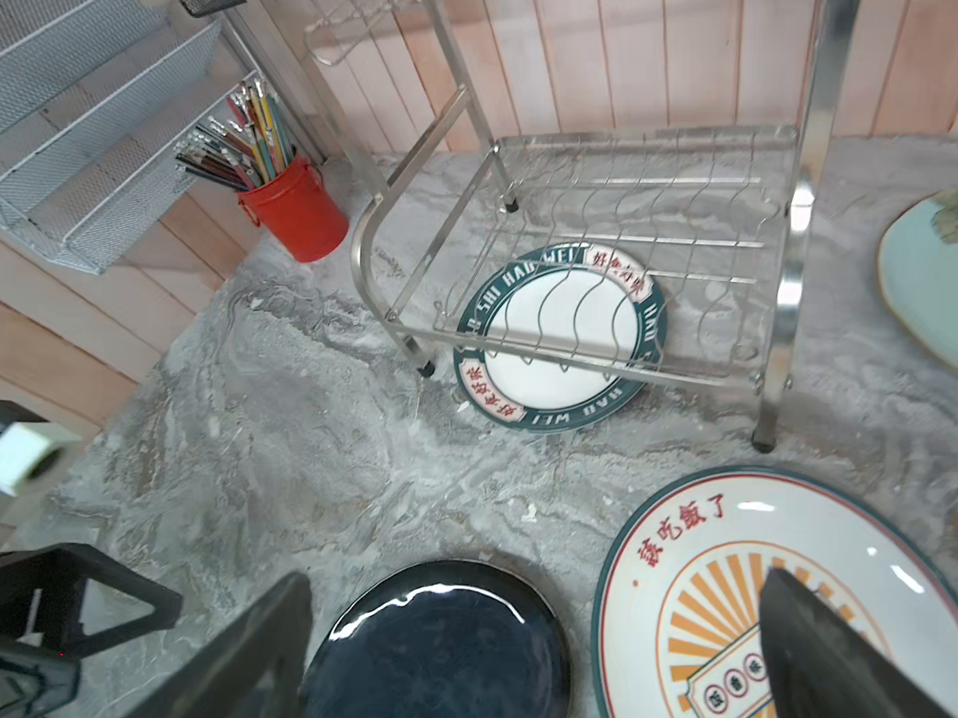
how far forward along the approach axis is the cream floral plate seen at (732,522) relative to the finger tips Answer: 15.5 cm.
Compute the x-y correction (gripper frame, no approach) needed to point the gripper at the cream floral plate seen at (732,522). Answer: Right 13.4 cm, down 15.3 cm.
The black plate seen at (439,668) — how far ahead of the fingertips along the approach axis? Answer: 11.6 cm.
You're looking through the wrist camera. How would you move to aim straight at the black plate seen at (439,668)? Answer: Left 5.9 cm, down 23.3 cm.
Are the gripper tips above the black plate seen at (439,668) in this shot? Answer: Yes.
